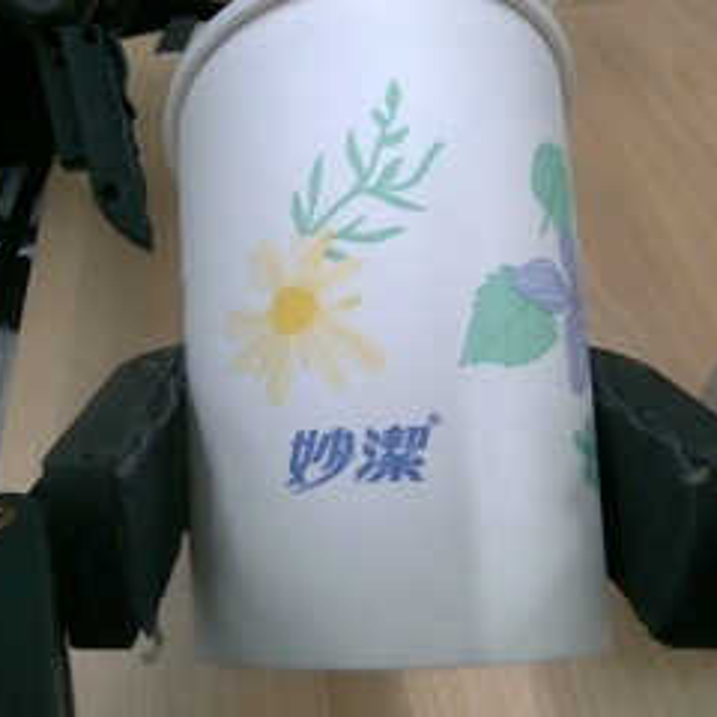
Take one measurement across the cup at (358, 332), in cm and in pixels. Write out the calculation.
True size ≈ 5.4 cm
Opposite edges: (187, 344), (584, 318)
Apparent size = √((584 - 187)² + (344 - 318)²) = 398 px
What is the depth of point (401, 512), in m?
0.073
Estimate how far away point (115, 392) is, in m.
0.085
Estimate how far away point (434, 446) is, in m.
0.075
